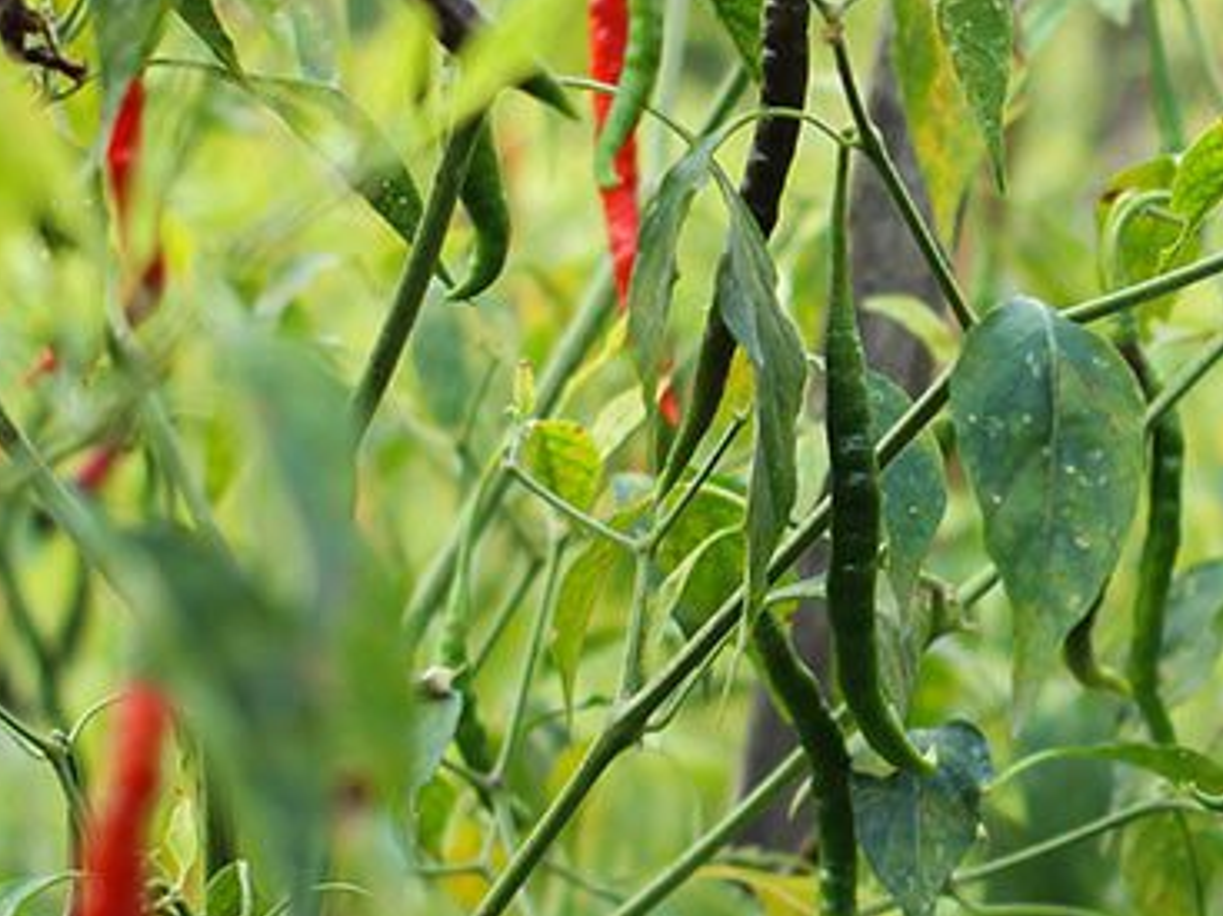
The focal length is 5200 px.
real length of the green chili pepper at x=858, y=517? No need to be exact.
Answer:
10 centimetres
Would you mind estimating how wide the green chili pepper at x=858, y=517 is? No need to be exact.
Answer:
1 centimetre
